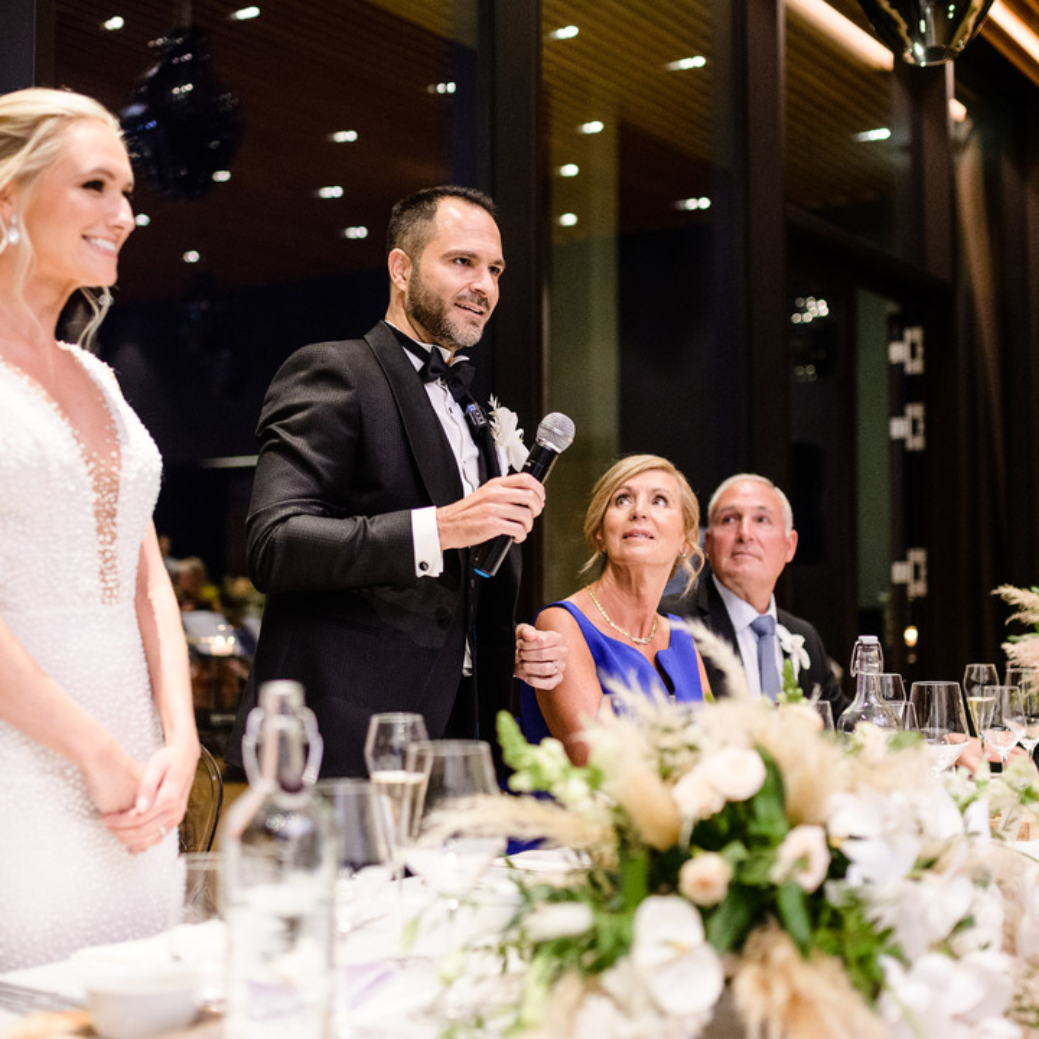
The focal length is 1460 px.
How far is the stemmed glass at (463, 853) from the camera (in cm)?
115.8
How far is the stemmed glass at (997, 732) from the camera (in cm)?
231.8
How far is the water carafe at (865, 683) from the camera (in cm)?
223.6
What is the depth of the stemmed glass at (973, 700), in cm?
249.8
